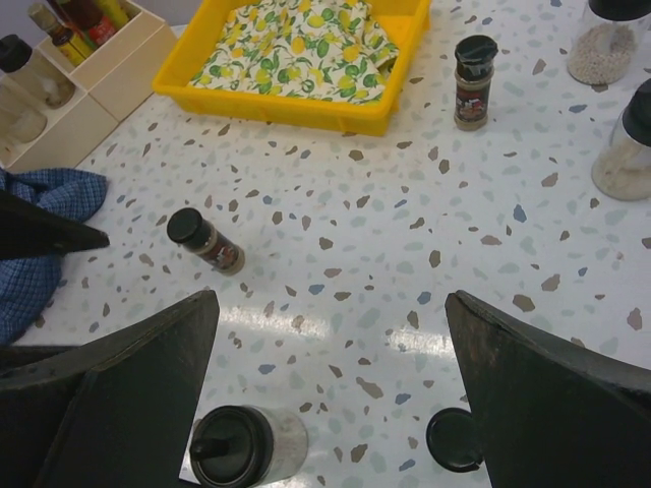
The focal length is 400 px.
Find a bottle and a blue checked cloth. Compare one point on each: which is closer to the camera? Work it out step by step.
Bottle: at (23, 63), depth ≈ 65.9 cm
Blue checked cloth: at (71, 193), depth ≈ 56.4 cm
Depths: 56.4 < 65.9
Closer: blue checked cloth
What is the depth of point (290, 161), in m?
0.543
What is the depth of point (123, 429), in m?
0.085
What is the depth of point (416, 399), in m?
0.385
